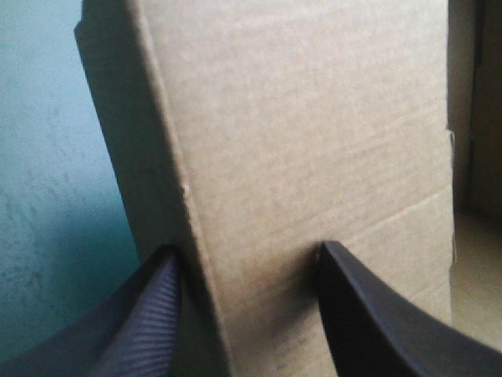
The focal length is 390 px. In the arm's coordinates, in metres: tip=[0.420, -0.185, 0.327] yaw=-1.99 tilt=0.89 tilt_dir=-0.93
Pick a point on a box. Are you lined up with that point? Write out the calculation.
Box: pixel (272, 129)
Where the gripper would land if lowered straight down: (253, 271)
Error right in the picture ≈ -0.010 m (measured parallel to the ground, though from here the point appears right of the landing spot)
Error up in the picture ≈ 0.034 m
Picture right, in the arm's axes = (cos(yaw), sin(yaw)) = (cos(-1.99), sin(-1.99)) = (-0.407, -0.913)
Picture up, in the arm's axes = (-sin(yaw), cos(yaw)) = (0.913, -0.407)
Move = error right × picture right + error up × picture up = -0.010 × (-0.407, -0.913) + 0.034 × (0.913, -0.407) = (0.035, -0.005) m
Goal = tip + move = (0.420, -0.185) + (0.035, -0.005) = (0.455, -0.190) m
Distance to move = √(0.035² + (-0.005)²) = 0.035 m
Lined up (within 0.02 m)? 0.035 ≥ 0.02, so no
